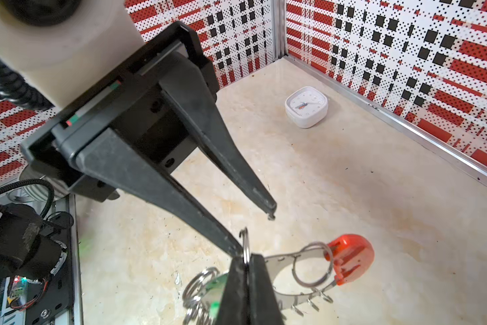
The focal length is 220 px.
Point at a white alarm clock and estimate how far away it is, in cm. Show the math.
Location: (306, 104)
Endpoints: (292, 120), (321, 93)
Size in pixels = √((321 - 292)² + (120 - 93)²) = 40 px
Real size ≈ 9.7 cm
Depth = focal length · real size / size in pixels = 220 · 9.7 / 40 = 53.4 cm
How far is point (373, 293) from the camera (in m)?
0.34
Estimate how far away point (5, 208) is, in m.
0.34
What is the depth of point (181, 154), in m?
0.15
